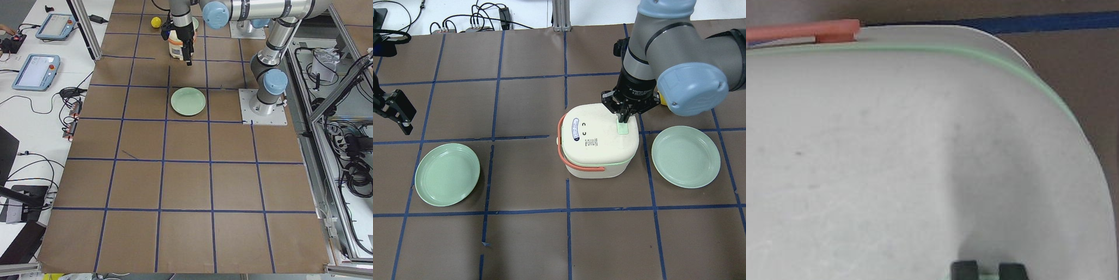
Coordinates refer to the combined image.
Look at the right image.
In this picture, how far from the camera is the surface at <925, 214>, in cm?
16.8
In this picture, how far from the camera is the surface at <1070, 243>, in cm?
17.5
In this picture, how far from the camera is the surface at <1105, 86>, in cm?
33.8
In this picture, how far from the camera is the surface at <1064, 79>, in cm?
33.9
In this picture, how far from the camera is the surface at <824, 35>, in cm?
20.1
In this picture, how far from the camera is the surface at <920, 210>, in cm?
16.8
